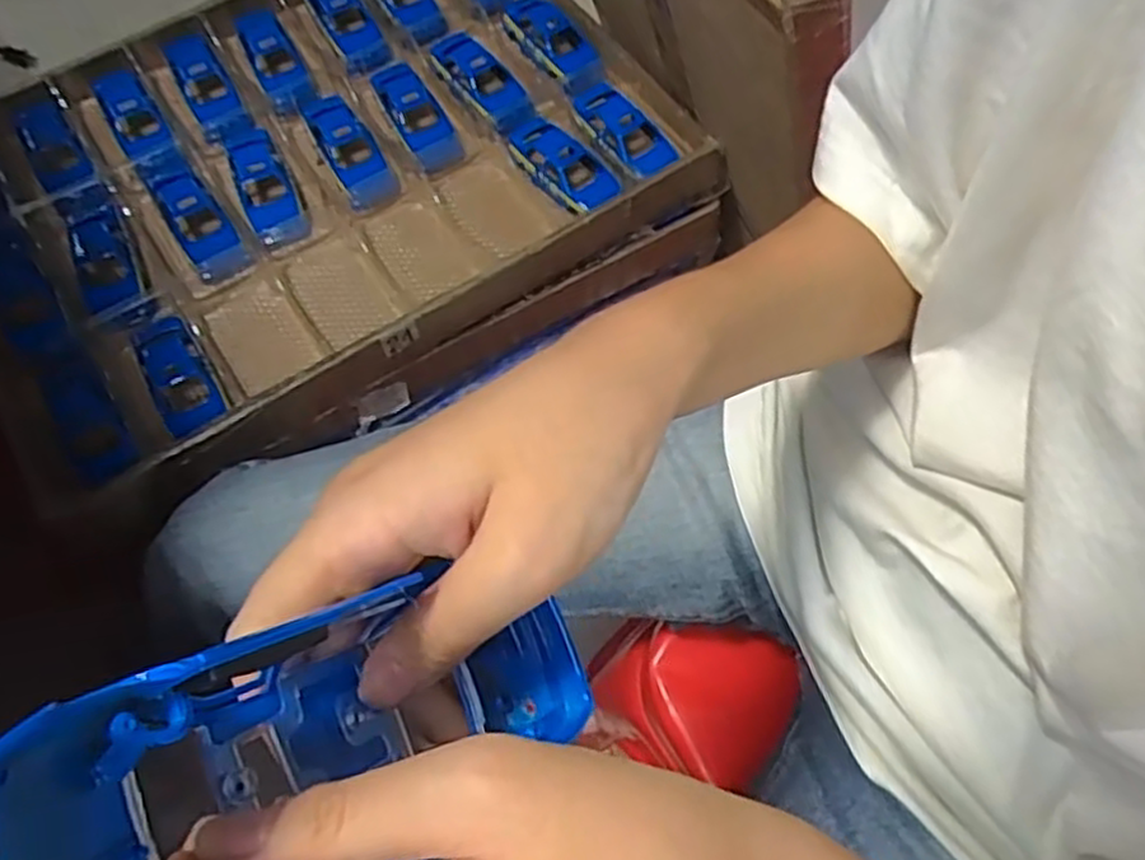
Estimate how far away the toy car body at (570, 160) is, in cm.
80.2
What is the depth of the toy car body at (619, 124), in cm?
81.9
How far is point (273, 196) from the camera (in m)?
0.775
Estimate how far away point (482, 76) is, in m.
0.833
